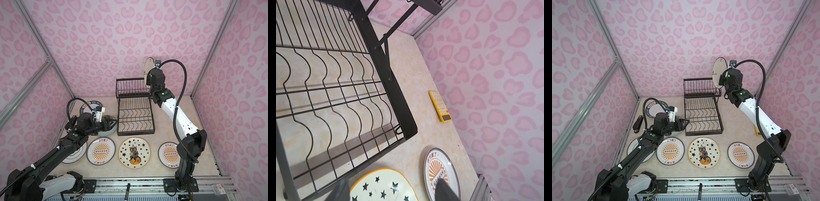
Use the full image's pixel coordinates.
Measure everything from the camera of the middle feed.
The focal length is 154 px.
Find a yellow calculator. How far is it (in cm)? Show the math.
Position in the image: (440, 106)
Opposite edges: (431, 90), (447, 121)
Size in the image = sqrt((447 - 431)^2 + (121 - 90)^2) = 35 px
Physical size ≈ 14.2 cm
Depth = focal length * physical size / size in the image = 154 * 14.2 / 35 = 62.5 cm
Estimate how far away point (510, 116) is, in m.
0.632
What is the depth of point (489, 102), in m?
0.674
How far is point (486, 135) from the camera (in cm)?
69.3
